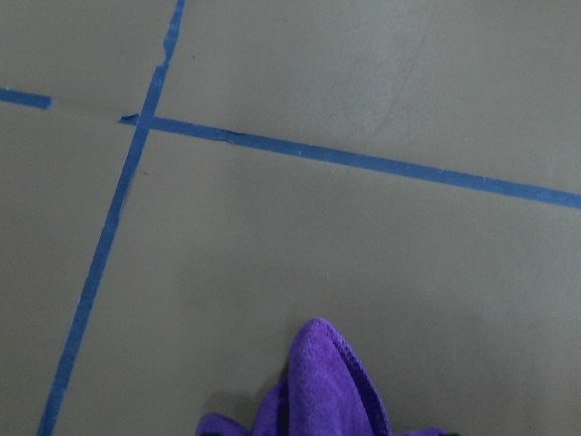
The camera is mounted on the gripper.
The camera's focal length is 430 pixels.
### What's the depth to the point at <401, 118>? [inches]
12 in

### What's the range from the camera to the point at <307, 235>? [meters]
0.28 m

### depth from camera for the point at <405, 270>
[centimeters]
27 cm

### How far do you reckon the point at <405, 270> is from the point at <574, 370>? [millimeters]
119 mm

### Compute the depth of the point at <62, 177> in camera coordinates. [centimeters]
29 cm

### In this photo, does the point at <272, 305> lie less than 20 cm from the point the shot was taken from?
no

